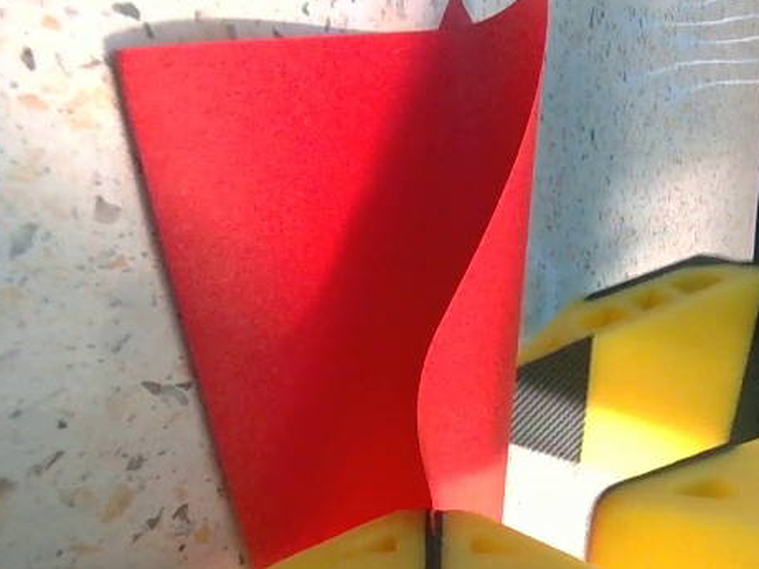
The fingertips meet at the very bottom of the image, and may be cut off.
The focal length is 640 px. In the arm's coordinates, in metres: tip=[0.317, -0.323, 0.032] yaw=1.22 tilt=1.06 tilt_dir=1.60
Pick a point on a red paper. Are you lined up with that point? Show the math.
Red paper: at (339, 180)
Spot straight below the gripper: (359, 523)
Offset right in the image ≈ 0.000 m
Offset up in the image ≈ 0.053 m
Image right, in the arm's axes = (cos(yaw), sin(yaw)) = (cos(1.22), sin(1.22)) = (0.344, 0.939)
Image up, in the arm's axes = (-sin(yaw), cos(yaw)) = (-0.939, 0.344)
Move = offset right × image right + offset up × image up = 0.000 × (0.344, 0.939) + 0.053 × (-0.939, 0.344) = (-0.050, 0.018) m
New position = tip + move = (0.317, -0.323) + (-0.050, 0.018) = (0.267, -0.305) m
Length of the move = √((-0.050)² + 0.018²) = 0.053 m
Lined up (within 0.02 m)? 0.053 ≥ 0.02, so no
